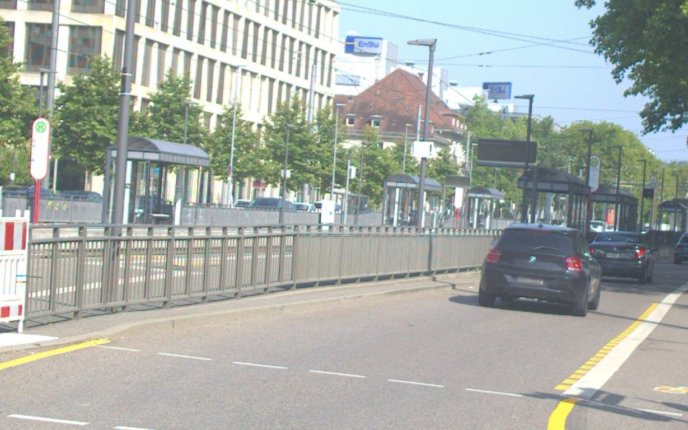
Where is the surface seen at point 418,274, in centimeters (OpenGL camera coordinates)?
(126, -100, -3243)

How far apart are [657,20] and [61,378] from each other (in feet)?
107

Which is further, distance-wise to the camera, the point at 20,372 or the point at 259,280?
the point at 259,280

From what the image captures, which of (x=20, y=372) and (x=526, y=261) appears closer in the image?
(x=20, y=372)

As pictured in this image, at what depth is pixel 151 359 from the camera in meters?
14.6

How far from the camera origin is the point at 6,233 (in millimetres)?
16654

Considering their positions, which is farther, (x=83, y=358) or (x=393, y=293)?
(x=393, y=293)

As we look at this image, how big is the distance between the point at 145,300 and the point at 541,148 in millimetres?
35944

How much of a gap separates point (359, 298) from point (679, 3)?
1925 centimetres

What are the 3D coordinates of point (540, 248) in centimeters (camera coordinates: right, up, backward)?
(311, -54, -3034)

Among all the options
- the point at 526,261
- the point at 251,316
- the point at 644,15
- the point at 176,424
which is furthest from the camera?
the point at 644,15

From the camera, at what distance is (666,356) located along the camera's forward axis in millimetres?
20093

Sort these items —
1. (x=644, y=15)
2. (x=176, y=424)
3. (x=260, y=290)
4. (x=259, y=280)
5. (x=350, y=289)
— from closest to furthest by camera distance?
(x=176, y=424)
(x=260, y=290)
(x=259, y=280)
(x=350, y=289)
(x=644, y=15)

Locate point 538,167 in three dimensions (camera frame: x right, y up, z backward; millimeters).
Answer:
(6424, 1566, -63163)

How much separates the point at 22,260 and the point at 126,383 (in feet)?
14.8

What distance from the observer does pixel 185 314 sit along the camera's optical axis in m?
19.5

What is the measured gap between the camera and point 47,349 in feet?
48.0

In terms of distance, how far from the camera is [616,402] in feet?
48.5

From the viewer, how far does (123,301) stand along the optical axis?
19.2m

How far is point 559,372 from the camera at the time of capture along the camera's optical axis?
16949 mm

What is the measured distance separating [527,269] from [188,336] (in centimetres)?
1416

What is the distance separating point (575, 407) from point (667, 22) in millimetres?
30929

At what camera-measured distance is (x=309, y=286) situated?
2509 centimetres
